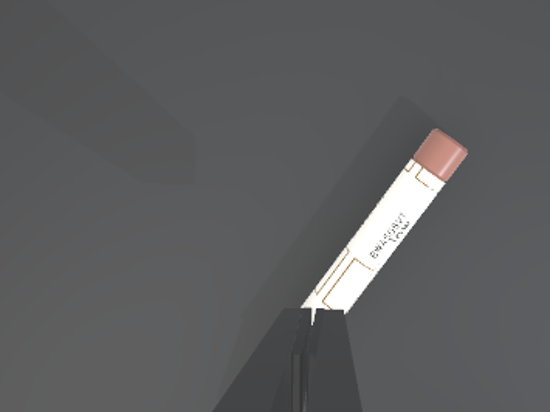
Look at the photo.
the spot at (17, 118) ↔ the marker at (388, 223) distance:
132 mm
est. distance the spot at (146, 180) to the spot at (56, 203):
33 mm
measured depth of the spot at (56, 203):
183 mm
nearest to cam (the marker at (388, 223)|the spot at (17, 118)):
the marker at (388, 223)
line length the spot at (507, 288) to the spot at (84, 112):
164 mm
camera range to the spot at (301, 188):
167 mm
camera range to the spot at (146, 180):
175 mm
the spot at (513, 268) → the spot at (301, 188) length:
84 mm
